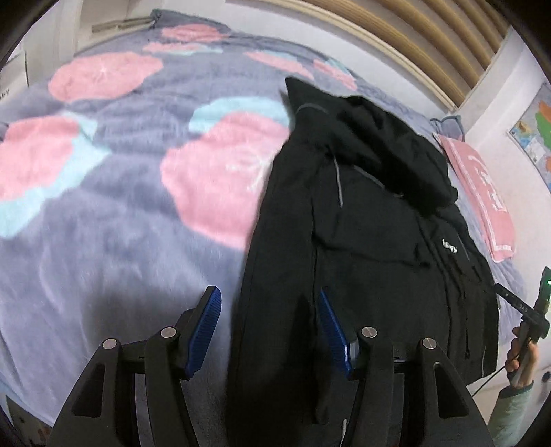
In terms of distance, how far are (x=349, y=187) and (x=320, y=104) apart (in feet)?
0.556

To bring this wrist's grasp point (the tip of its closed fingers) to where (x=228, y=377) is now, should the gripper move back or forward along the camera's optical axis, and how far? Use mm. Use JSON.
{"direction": "back", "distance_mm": 28}

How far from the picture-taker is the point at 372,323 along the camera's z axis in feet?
0.469

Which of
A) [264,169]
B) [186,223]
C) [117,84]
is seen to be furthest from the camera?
[117,84]

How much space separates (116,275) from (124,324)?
0.103ft

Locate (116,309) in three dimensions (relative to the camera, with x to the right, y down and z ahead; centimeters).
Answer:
(-9.3, 4.6, 9.9)

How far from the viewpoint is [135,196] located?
151 millimetres

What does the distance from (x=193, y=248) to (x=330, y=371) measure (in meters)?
0.120

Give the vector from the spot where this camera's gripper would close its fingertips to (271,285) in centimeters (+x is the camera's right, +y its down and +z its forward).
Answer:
(0.1, -0.4, -0.2)

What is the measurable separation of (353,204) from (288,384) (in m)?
0.186

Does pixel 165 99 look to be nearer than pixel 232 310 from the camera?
No

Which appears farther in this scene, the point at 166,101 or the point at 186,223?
the point at 166,101

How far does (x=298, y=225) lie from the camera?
0.539ft

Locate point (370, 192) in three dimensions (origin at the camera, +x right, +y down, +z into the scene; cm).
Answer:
(12.7, -5.3, 24.5)

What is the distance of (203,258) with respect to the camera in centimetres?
14.0

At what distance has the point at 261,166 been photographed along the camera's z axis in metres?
0.212

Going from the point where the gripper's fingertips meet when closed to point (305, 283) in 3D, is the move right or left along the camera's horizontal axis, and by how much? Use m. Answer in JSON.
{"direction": "right", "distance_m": 0.023}

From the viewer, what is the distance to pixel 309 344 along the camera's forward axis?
0.112 m

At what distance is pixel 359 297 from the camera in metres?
0.154

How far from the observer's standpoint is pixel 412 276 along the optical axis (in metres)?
0.186

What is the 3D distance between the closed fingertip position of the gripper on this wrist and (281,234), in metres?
0.043

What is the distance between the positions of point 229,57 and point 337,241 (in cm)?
55.8

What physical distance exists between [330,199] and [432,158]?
222 mm

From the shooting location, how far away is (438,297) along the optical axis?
18.2 centimetres

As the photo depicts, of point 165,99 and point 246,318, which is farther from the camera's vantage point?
point 165,99

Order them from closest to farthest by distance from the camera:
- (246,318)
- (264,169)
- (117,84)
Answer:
(246,318)
(264,169)
(117,84)

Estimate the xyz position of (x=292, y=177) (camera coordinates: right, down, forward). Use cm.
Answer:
(2.1, -5.4, 19.3)
